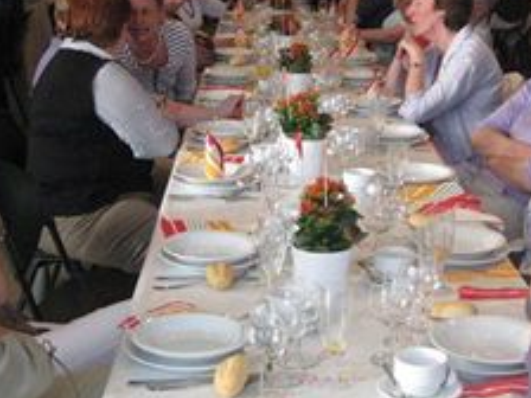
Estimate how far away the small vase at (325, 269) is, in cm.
247.9
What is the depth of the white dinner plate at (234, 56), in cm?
671.9
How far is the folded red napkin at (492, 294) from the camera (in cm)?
266.8
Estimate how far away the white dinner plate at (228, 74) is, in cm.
602.0
